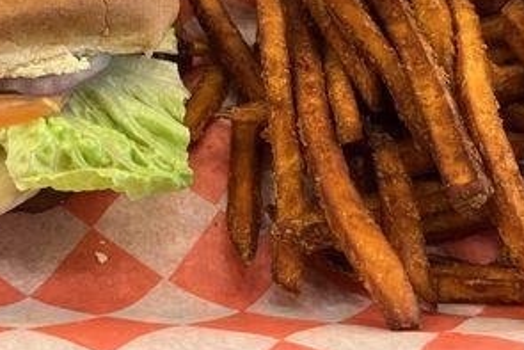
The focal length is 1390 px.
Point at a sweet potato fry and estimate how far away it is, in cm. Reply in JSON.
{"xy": [343, 189], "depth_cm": 37.8}
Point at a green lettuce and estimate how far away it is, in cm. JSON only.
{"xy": [36, 153], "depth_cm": 38.9}
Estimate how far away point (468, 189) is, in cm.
36.1
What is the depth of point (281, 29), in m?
0.417
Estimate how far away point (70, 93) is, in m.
0.416
